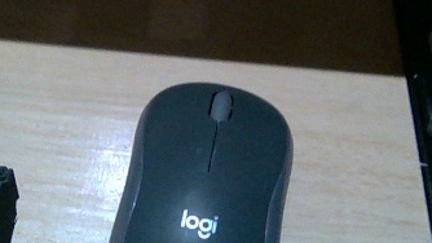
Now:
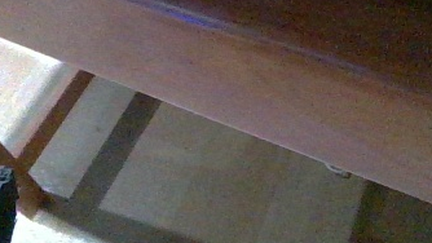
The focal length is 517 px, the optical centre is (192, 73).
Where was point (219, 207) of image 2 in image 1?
hidden
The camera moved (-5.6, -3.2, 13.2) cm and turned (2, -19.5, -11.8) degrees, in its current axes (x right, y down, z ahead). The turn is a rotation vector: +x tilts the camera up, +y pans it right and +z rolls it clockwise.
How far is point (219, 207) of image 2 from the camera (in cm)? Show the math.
In image 1: hidden, so can't triangulate
Depth by eye: about 81.5 cm
